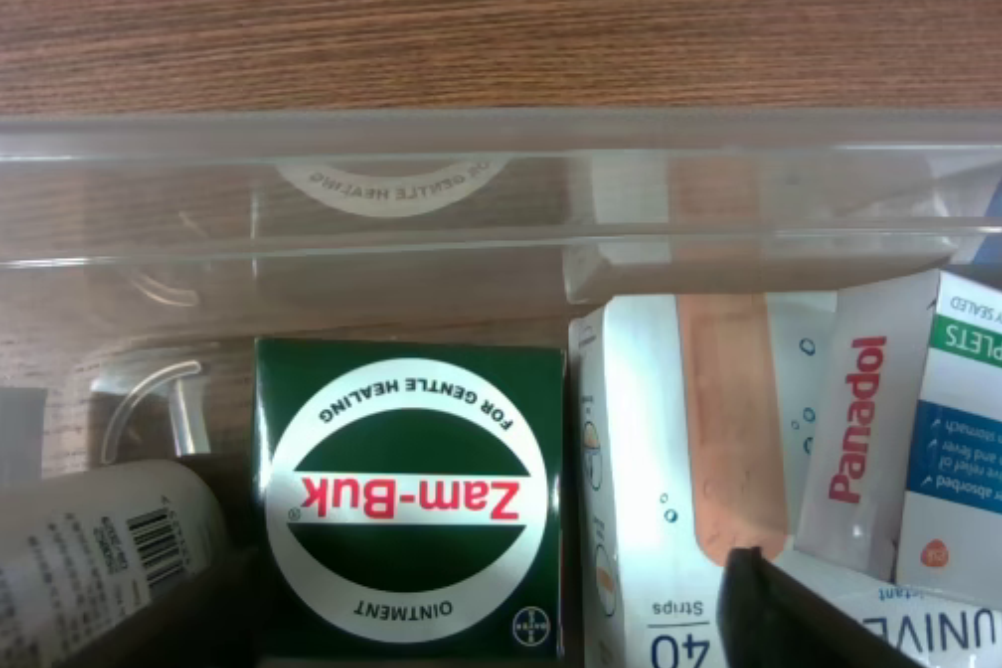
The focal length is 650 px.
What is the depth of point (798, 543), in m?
0.121
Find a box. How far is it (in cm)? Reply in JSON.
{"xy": [406, 430], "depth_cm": 12.9}
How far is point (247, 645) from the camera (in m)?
0.089
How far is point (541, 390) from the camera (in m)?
0.133
